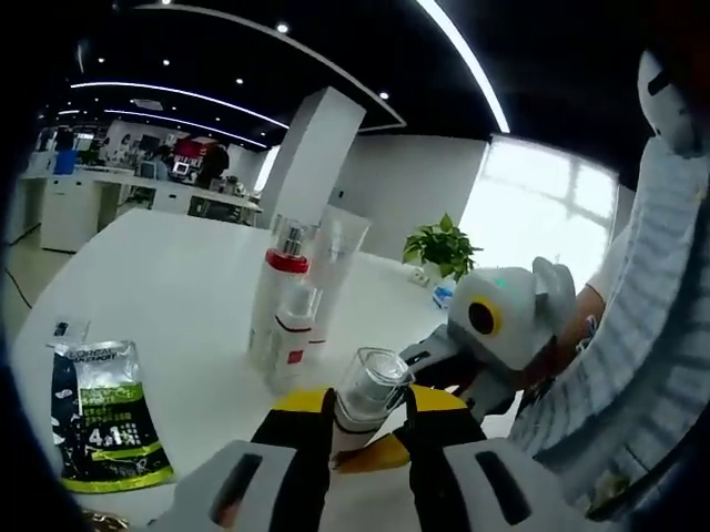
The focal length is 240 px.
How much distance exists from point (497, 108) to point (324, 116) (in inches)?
76.55

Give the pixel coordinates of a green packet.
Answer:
(102, 416)

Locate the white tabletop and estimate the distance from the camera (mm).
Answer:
[166, 277], 293 mm

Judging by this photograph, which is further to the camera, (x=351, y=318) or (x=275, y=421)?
(x=351, y=318)

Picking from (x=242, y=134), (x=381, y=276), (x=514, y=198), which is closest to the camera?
(x=381, y=276)

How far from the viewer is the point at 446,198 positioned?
2563mm

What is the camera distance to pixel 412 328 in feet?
1.724

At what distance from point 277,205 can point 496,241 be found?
2390 mm

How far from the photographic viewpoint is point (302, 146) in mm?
2294

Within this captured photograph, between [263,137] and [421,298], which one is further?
[263,137]

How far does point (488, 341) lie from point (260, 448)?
0.141 metres

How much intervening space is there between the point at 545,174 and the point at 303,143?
2.725 metres

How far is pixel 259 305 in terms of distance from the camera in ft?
0.710

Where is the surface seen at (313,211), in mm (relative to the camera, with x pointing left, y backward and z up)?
(630, -2713, 840)

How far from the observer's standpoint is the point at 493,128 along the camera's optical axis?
211.3 cm

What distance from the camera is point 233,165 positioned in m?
4.229

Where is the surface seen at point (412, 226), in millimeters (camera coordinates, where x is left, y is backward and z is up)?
(-580, -2823, 667)

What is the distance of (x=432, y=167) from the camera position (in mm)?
2699

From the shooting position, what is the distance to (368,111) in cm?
275.1
